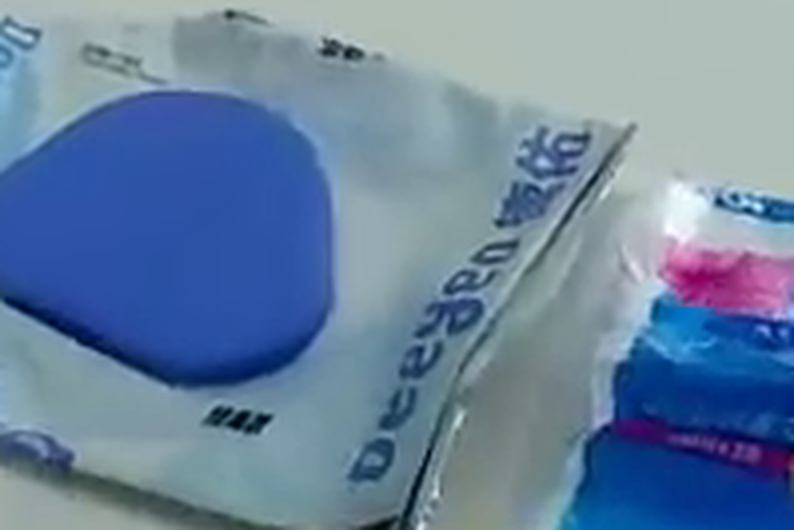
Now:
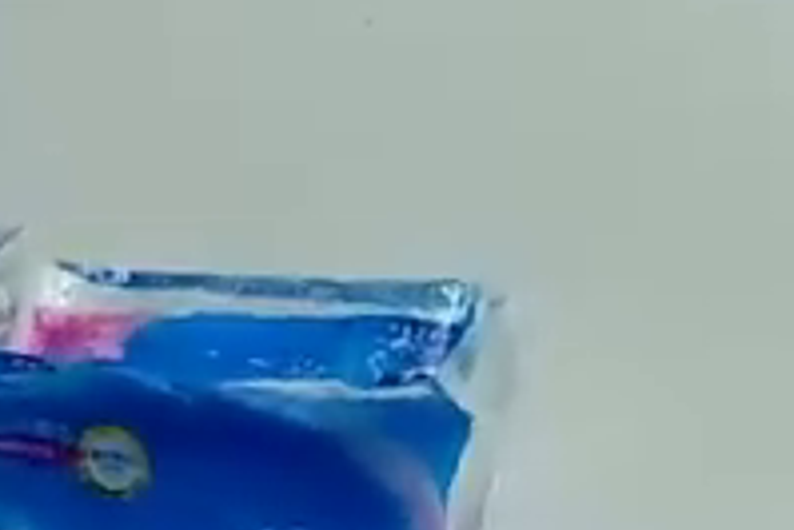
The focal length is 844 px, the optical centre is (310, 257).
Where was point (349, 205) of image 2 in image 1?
out of view
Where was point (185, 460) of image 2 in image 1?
out of view
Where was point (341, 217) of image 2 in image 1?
out of view
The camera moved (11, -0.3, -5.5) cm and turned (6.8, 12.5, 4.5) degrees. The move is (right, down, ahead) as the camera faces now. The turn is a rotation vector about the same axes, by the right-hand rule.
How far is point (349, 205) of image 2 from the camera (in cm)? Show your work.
Match in image 1: out of view, so can't triangulate
Estimated depth ~ 24.5 cm
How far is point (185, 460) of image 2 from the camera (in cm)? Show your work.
Match in image 1: out of view, so can't triangulate
Estimated depth ~ 17.9 cm
